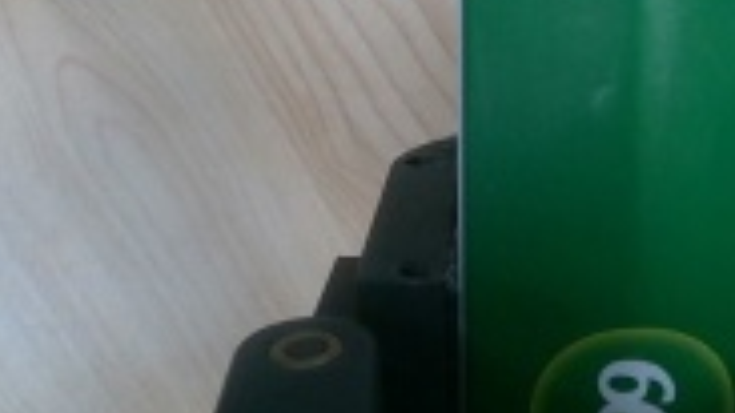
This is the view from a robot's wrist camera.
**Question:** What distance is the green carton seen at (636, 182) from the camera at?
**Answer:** The estimated depth of the green carton seen at (636, 182) from the camera is 6.8 cm.

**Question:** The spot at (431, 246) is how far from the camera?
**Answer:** The depth of the spot at (431, 246) is 8.6 cm.

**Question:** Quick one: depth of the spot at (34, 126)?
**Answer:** From where the picture was taken, the spot at (34, 126) is about 28.3 cm away.

